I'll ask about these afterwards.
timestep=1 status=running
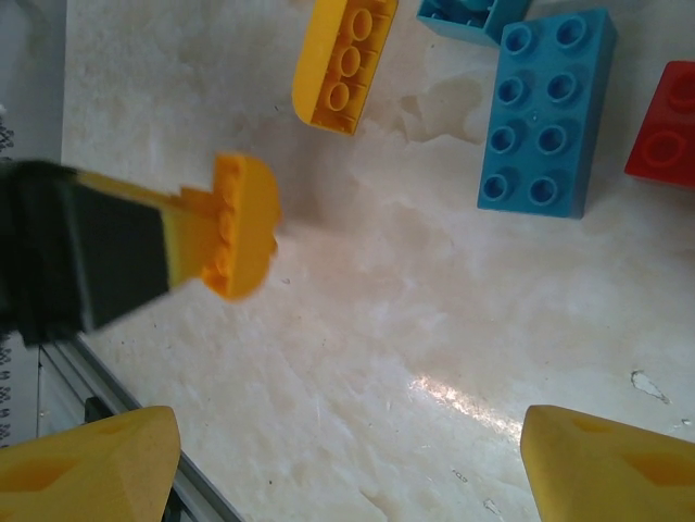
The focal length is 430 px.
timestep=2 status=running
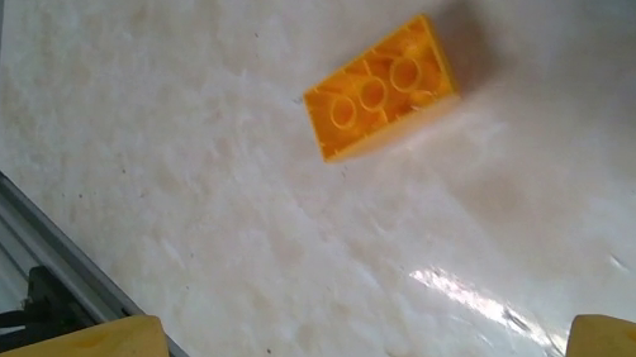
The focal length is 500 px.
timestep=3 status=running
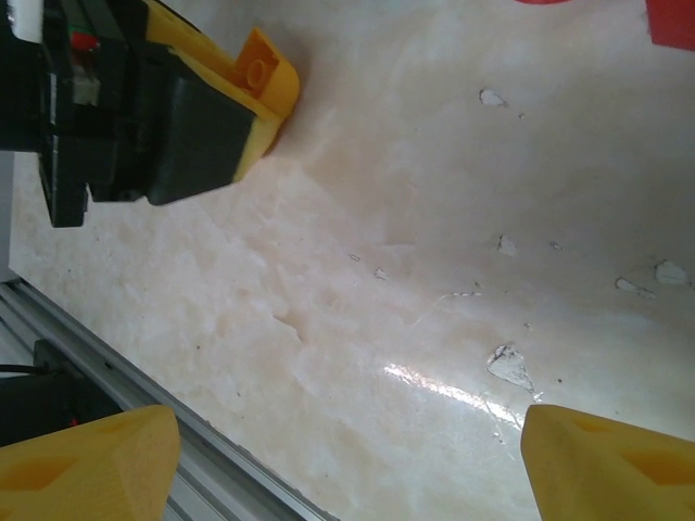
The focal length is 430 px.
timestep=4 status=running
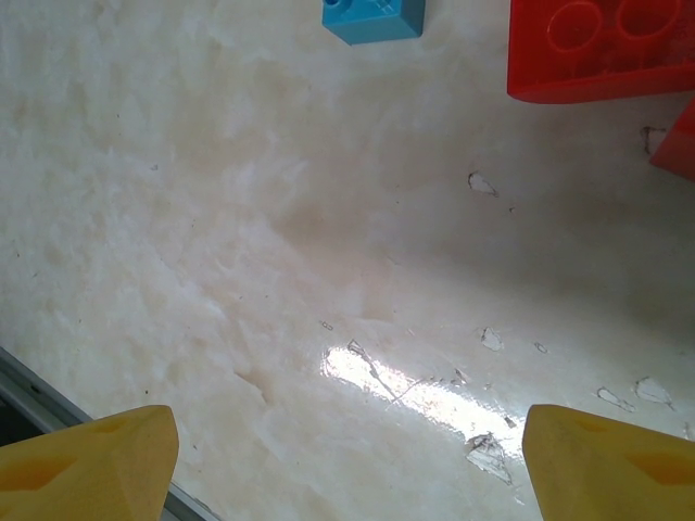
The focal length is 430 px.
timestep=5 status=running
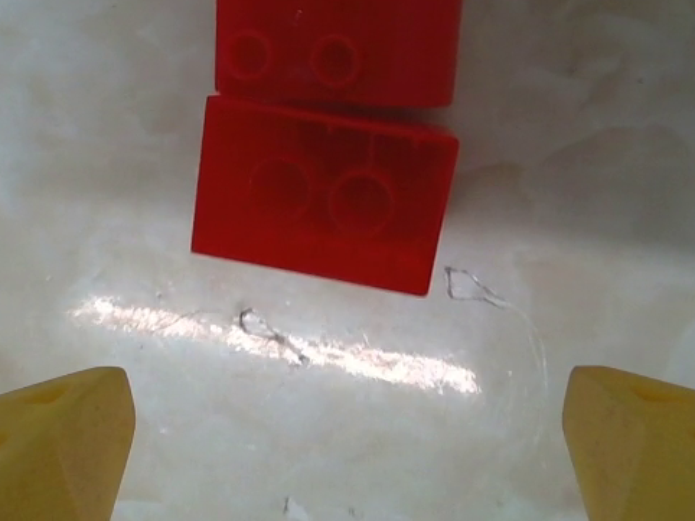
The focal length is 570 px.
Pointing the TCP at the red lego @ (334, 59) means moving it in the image up.
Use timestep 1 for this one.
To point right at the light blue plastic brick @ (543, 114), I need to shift sixty-four millimetres to the right and fifty-six millimetres up.
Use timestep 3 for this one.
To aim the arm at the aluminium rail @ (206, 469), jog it ninety millimetres to the left and one hundred sixty-three millimetres down.
